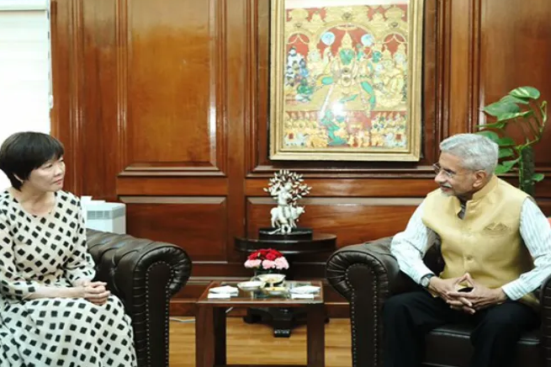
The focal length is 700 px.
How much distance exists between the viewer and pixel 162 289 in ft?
9.25

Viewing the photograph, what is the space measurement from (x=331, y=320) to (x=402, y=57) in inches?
71.7

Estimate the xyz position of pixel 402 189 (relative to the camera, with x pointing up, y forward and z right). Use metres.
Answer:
(-0.04, 4.71, 0.86)

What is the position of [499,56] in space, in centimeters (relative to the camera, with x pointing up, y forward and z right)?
(85, 463, 149)

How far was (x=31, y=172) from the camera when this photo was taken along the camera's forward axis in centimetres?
256

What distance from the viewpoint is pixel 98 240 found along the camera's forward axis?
3.15 meters

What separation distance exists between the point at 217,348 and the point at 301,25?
241 cm

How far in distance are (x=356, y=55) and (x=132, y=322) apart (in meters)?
2.63

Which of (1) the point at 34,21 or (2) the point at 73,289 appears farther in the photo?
(1) the point at 34,21

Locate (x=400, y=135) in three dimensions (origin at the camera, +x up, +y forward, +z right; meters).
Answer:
(0.33, 4.68, 0.84)

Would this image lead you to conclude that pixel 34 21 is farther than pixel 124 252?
Yes

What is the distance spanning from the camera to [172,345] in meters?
4.00

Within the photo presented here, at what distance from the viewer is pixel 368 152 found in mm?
4710

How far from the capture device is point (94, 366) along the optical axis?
2.34m

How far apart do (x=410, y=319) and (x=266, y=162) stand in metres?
2.36

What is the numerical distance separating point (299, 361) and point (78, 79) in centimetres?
251

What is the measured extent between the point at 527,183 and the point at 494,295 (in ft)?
5.83

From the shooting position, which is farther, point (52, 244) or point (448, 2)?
point (448, 2)

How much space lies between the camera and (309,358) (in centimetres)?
297

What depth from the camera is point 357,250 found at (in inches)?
110

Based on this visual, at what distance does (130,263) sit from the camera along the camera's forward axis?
2.77 meters
